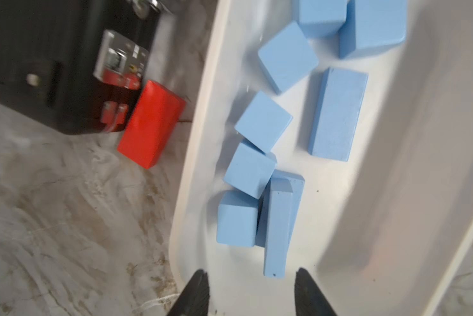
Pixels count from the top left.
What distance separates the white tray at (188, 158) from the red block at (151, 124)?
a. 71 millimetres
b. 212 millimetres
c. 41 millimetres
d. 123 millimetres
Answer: a.
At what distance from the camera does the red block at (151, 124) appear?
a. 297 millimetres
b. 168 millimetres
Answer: b.
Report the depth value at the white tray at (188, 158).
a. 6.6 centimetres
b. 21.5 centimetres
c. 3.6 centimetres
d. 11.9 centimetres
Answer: d.
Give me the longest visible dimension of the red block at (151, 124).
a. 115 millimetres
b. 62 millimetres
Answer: b.
